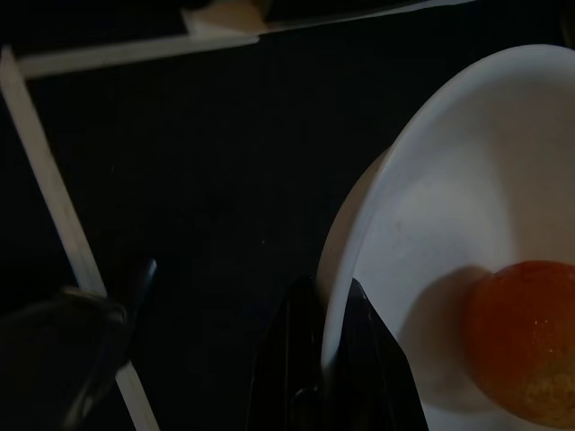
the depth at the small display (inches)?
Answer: Not in the image.
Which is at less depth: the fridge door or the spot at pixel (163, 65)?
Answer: No fridge door in this image.
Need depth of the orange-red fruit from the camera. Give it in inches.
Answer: 4.5 in.
